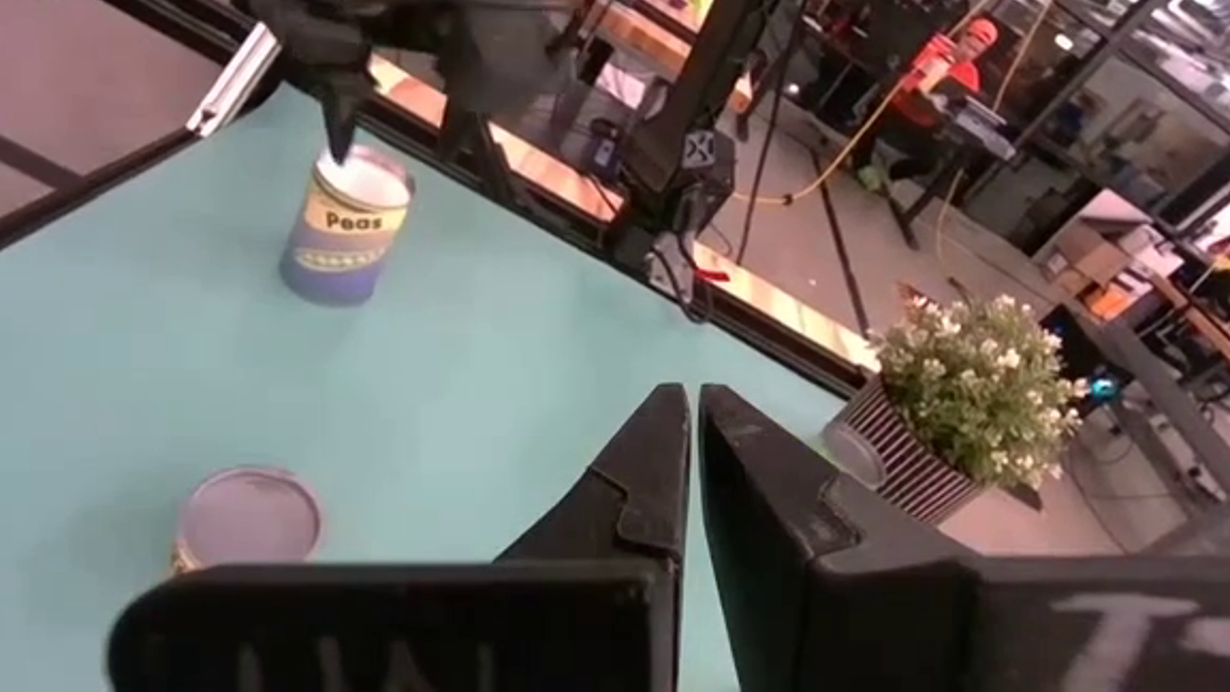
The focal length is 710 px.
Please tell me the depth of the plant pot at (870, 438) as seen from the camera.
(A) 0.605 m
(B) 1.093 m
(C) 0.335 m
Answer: (A) 0.605 m
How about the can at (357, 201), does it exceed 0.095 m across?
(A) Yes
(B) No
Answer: (B) No
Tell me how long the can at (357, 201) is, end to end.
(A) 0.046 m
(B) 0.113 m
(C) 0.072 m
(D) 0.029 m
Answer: (B) 0.113 m
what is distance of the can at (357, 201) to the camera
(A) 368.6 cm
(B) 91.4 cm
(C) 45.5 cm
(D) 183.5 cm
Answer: (C) 45.5 cm
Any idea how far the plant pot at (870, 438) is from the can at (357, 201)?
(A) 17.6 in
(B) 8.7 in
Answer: (A) 17.6 in
